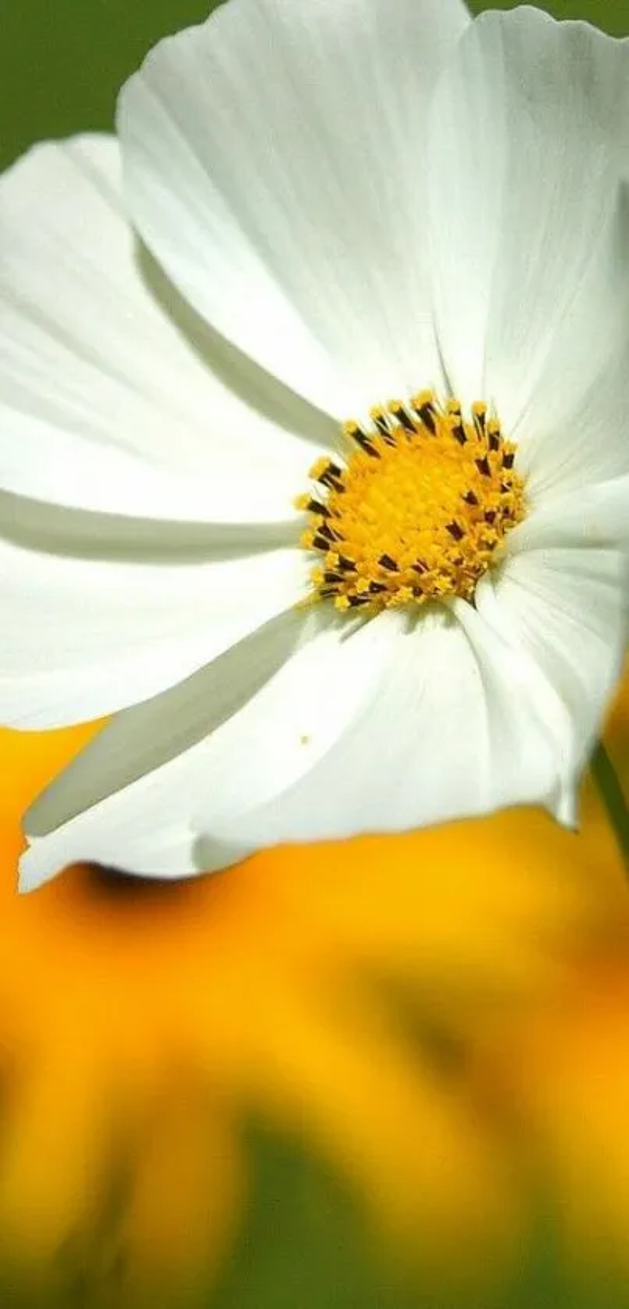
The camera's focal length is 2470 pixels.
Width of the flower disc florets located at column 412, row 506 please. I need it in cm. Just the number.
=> 1.6
